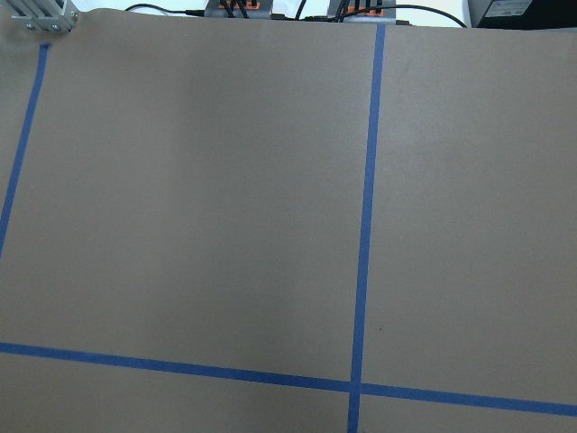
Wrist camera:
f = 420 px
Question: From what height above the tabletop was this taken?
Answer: It's 0.432 m up.

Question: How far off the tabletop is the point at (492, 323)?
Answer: It's 0.000 m up.

